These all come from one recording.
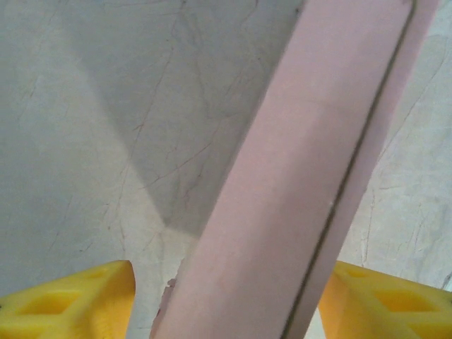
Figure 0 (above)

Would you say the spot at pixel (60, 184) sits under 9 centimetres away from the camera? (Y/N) N
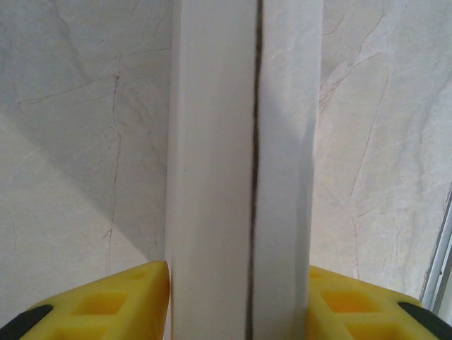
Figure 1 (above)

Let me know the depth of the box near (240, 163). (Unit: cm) Approximately 5.6 centimetres
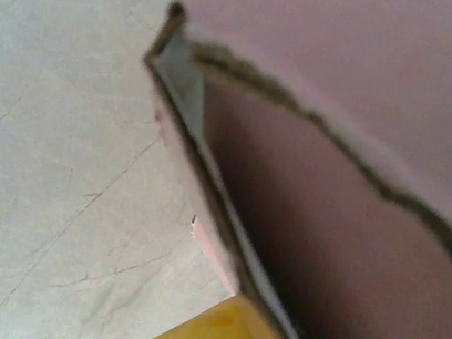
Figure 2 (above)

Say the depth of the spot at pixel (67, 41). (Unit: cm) Approximately 20.2 centimetres
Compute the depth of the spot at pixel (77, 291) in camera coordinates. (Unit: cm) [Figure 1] Approximately 7.0 centimetres
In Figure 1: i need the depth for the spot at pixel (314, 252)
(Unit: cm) Approximately 20.8 centimetres
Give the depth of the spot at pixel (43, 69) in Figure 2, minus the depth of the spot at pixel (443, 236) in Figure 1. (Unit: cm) -3.8 centimetres
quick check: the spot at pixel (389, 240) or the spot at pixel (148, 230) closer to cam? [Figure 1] The spot at pixel (148, 230)
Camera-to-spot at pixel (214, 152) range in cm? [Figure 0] Approximately 20.0 centimetres
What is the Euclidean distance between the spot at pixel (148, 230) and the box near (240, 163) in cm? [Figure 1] Approximately 14.1 centimetres
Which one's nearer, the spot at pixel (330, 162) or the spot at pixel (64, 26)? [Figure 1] The spot at pixel (64, 26)
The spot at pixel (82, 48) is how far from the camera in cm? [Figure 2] Approximately 20.7 centimetres
